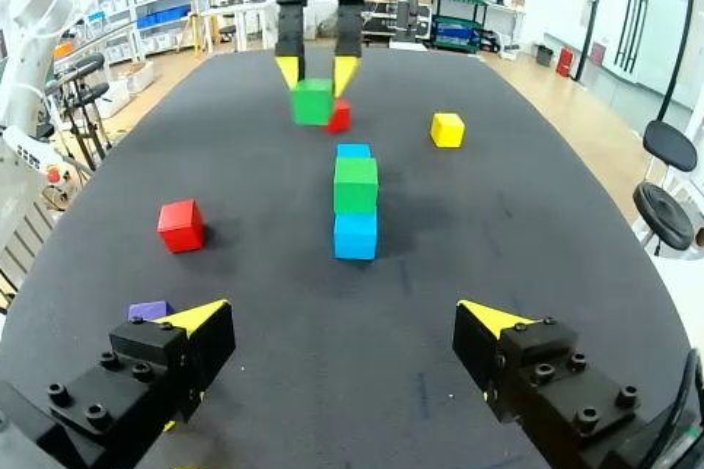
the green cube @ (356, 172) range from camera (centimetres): 21.5
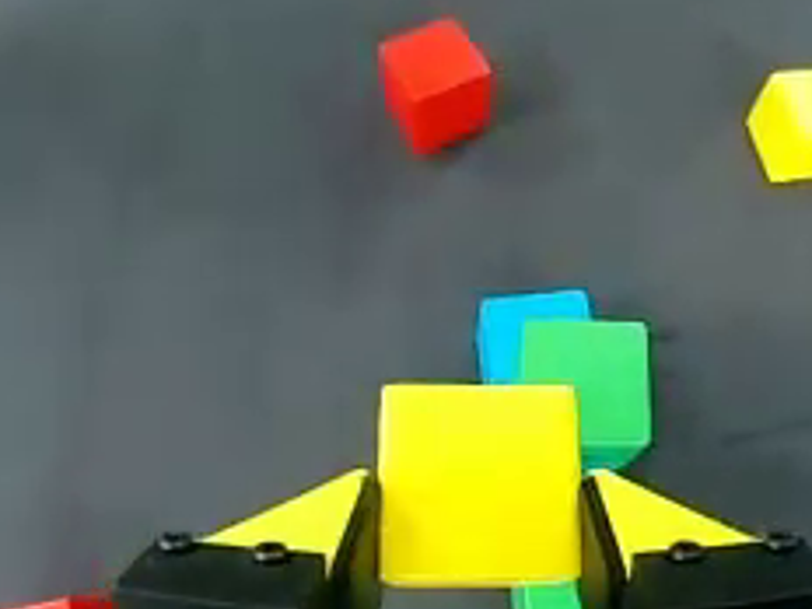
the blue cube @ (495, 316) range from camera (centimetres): 20.3
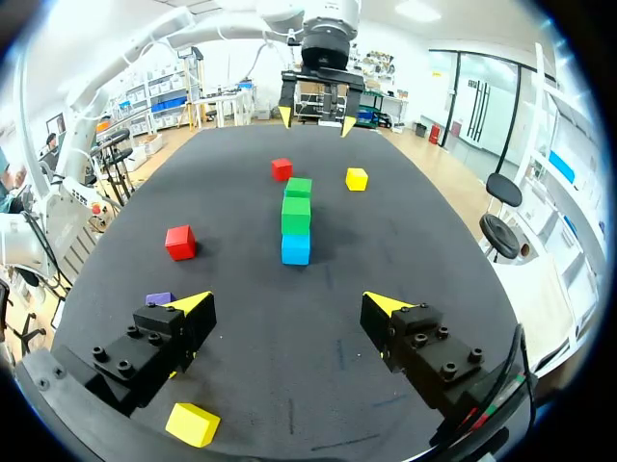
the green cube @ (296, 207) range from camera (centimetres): 21.5
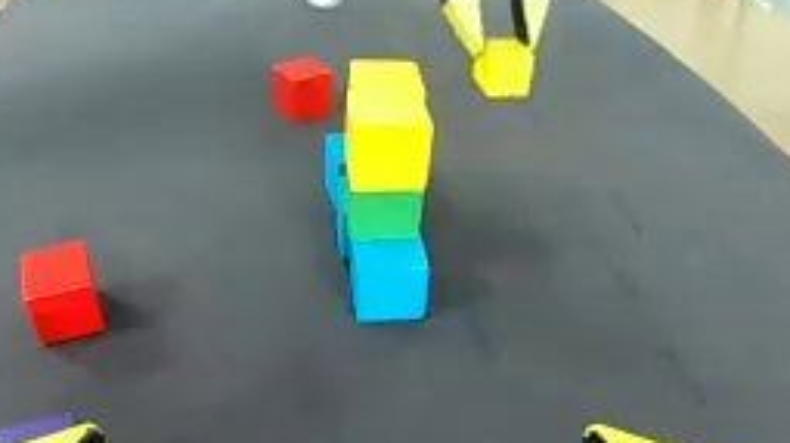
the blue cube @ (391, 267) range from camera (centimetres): 27.0
